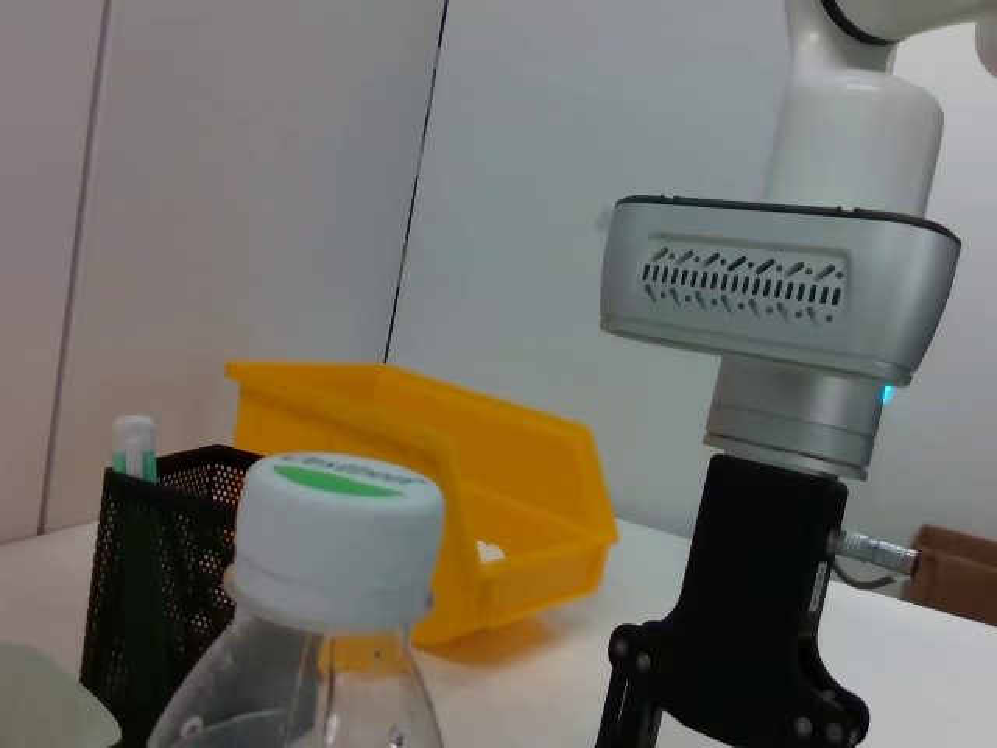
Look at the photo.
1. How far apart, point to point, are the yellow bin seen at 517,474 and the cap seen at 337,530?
Straight line: 50.8cm.
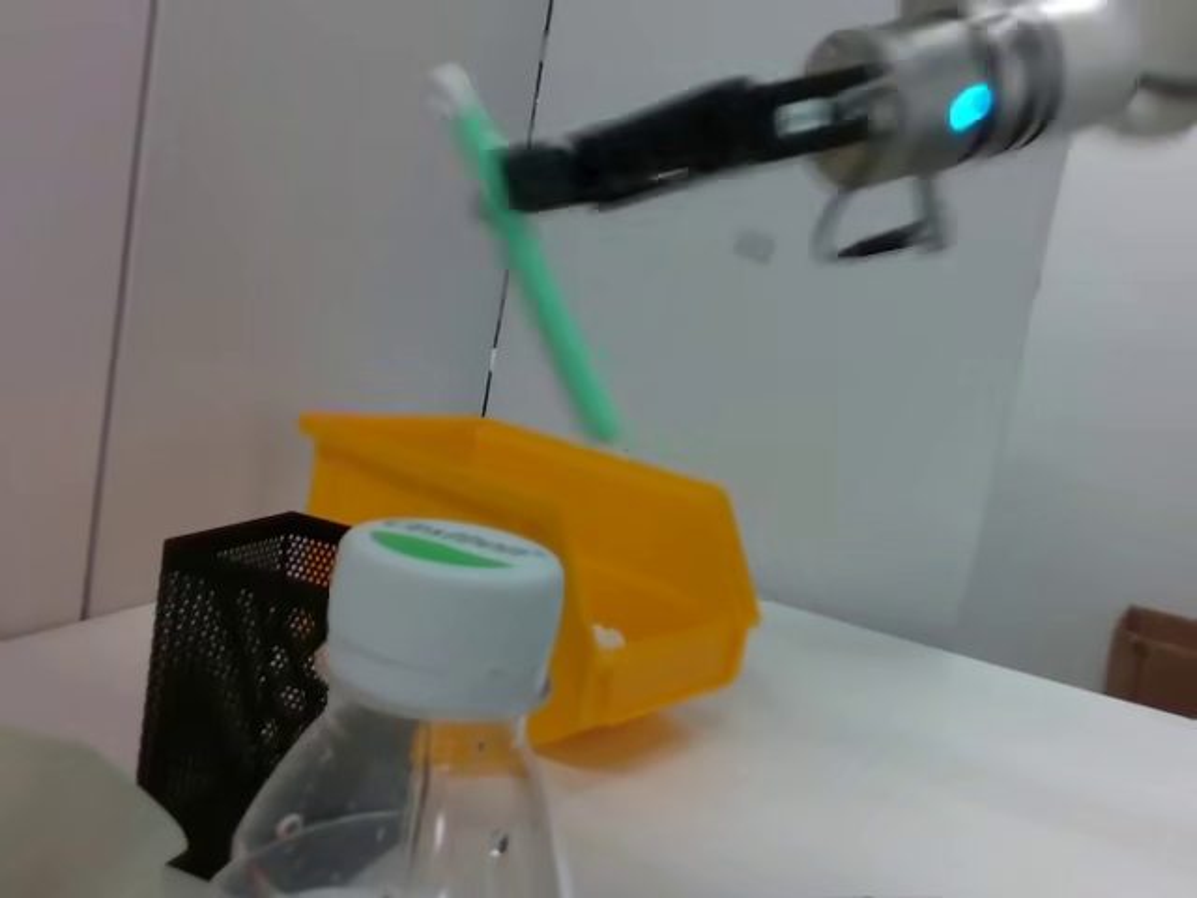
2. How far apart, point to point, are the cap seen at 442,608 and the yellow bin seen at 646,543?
Straight line: 50.7cm.
